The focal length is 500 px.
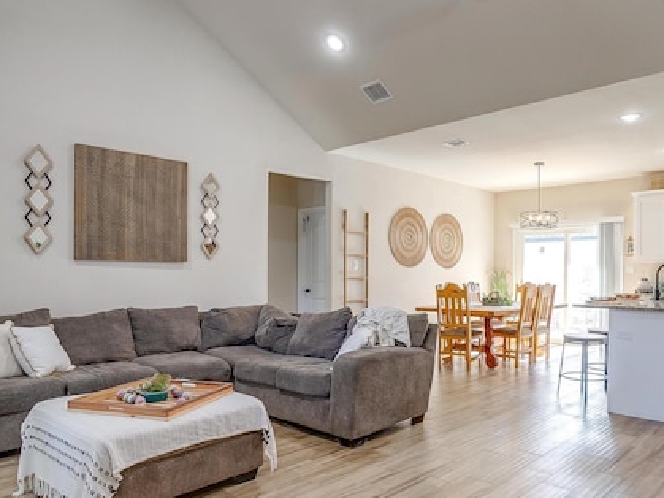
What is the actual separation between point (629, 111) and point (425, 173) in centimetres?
356

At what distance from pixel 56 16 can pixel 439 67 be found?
3.33 m

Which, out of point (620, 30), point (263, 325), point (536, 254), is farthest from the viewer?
point (536, 254)

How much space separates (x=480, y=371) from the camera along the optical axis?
5879mm

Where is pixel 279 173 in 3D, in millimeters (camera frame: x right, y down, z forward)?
(-600, -892, 6164)

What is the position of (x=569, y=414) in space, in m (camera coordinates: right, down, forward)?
(2.04, 1.42, 3.99)

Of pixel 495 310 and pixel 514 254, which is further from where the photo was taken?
pixel 514 254

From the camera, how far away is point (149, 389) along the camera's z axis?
289 centimetres

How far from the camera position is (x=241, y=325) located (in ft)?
16.8

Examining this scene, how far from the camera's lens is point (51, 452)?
269cm

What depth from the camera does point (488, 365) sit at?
611 cm

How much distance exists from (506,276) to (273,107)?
543 cm

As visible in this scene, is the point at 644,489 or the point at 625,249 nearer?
the point at 644,489

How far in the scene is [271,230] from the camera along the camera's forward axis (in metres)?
7.73

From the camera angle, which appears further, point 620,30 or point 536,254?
point 536,254

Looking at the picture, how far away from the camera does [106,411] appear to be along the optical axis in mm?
2751

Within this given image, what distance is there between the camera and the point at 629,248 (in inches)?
290

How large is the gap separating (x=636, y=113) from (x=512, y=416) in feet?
10.2

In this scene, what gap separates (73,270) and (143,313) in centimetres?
68

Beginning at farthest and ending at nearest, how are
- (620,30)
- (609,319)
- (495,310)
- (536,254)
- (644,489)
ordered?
(536,254), (495,310), (609,319), (620,30), (644,489)

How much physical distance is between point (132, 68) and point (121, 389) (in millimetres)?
3249

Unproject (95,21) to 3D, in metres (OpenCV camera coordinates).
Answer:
(-2.08, -2.02, 4.86)

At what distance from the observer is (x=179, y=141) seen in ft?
17.5
